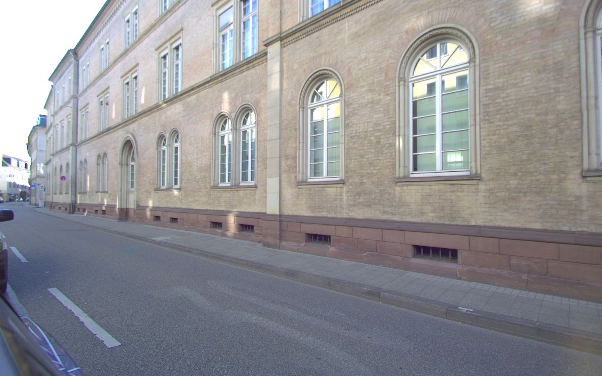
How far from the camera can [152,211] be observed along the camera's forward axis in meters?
15.6

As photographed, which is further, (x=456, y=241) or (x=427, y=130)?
(x=427, y=130)

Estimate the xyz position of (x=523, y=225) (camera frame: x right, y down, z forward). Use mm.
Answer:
(3615, 596, 4973)

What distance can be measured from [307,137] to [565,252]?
577 cm

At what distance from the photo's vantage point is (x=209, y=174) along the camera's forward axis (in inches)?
480

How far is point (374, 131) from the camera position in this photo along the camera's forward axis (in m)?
6.87

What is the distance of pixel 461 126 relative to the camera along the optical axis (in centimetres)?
626

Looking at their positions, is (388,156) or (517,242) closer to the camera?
(517,242)

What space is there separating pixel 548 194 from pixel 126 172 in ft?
67.9

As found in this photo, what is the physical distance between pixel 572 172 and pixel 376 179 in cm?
320

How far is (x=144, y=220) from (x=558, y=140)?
16.9 metres

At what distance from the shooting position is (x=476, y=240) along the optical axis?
535cm

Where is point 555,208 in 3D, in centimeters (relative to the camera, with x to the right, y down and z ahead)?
(393, 31, 474)

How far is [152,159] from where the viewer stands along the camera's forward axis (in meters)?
16.0

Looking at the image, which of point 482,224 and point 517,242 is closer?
point 517,242

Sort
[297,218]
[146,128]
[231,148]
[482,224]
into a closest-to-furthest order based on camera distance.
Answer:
[482,224]
[297,218]
[231,148]
[146,128]

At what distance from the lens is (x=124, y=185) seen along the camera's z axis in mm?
19513

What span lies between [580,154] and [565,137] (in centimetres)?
30

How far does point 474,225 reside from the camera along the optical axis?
5453 millimetres

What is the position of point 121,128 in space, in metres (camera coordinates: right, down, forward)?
(-10.89, -3.54, 19.48)

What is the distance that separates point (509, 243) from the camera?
507 centimetres

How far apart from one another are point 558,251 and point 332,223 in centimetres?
414

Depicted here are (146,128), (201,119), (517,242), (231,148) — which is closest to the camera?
(517,242)
